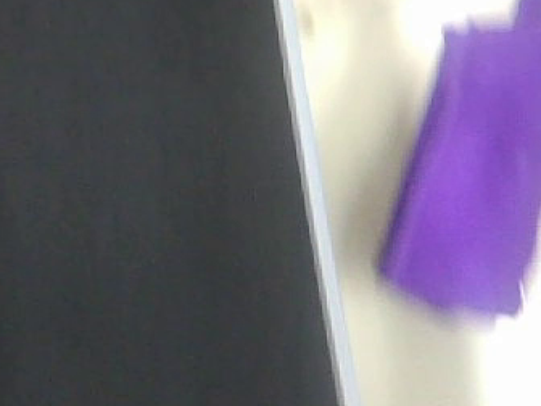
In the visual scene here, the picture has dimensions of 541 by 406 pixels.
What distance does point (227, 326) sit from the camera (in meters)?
0.430

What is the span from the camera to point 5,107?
451 millimetres

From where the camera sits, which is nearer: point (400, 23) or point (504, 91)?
point (504, 91)

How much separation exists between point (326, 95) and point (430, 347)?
0.151 m

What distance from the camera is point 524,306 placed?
0.444 meters

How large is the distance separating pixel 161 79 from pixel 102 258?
10.4 centimetres

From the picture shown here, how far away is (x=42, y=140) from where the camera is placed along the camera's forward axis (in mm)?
447

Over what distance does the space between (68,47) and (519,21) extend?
24.6 cm

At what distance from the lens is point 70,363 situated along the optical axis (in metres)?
0.431

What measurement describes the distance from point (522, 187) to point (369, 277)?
10.0cm

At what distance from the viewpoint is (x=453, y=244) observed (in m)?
0.395

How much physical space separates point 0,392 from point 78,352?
0.146 ft

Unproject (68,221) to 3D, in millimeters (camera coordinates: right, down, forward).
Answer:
(-110, 10, 440)

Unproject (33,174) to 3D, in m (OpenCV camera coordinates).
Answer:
(-0.131, -0.016, 0.445)

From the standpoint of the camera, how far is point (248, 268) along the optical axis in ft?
1.421

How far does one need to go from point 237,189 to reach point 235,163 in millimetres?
14

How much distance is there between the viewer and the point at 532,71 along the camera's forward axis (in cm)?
39.1

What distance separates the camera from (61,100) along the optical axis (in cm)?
45.0

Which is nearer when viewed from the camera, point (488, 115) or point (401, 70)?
point (488, 115)

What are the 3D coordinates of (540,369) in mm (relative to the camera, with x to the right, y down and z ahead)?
(143, 88, 438)
